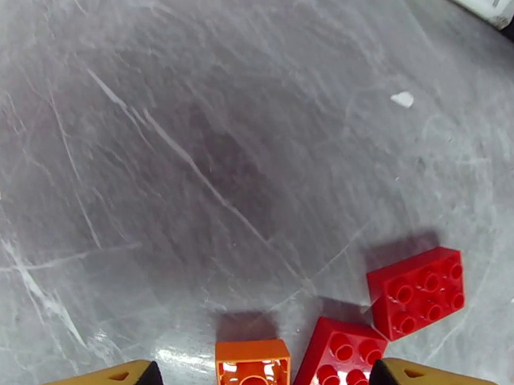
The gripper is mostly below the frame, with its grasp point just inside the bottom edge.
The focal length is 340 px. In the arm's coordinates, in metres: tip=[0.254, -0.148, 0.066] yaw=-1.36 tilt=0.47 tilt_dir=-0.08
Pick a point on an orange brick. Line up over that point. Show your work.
Orange brick: pixel (253, 367)
Where the gripper would land: (253, 312)
Offset right in the image ≈ -0.002 m
Offset up in the image ≈ -0.020 m
Image right, in the arm's axes = (cos(yaw), sin(yaw)) = (cos(-1.36), sin(-1.36)) = (0.209, -0.978)
Image up, in the arm's axes = (-sin(yaw), cos(yaw)) = (0.978, 0.209)
Move = offset right × image right + offset up × image up = -0.002 × (0.209, -0.978) + (-0.020) × (0.978, 0.209) = (-0.020, -0.002) m
New position = tip + move = (0.254, -0.148) + (-0.020, -0.002) = (0.234, -0.150) m
Distance to move = √((-0.020)² + (-0.002)²) = 0.02010 m
Lined up already (within 0.02 m)? 0.02010 ≥ 0.02, so no
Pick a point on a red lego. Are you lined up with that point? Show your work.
Red lego: pixel (417, 290)
Where the gripper would land: (253, 312)
Offset right in the image ≈ 0.075 m
Offset up in the image ≈ 0.011 m
Image right, in the arm's axes = (cos(yaw), sin(yaw)) = (cos(-1.36), sin(-1.36)) = (0.209, -0.978)
Image up, in the arm's axes = (-sin(yaw), cos(yaw)) = (0.978, 0.209)
Move = offset right × image right + offset up × image up = 0.075 × (0.209, -0.978) + 0.011 × (0.978, 0.209) = (0.026, -0.071) m
New position = tip + move = (0.254, -0.148) + (0.026, -0.071) = (0.280, -0.219) m
Distance to move = √(0.026² + (-0.071)²) = 0.076 m
Lined up (within 0.02 m)? 0.076 ≥ 0.02, so no
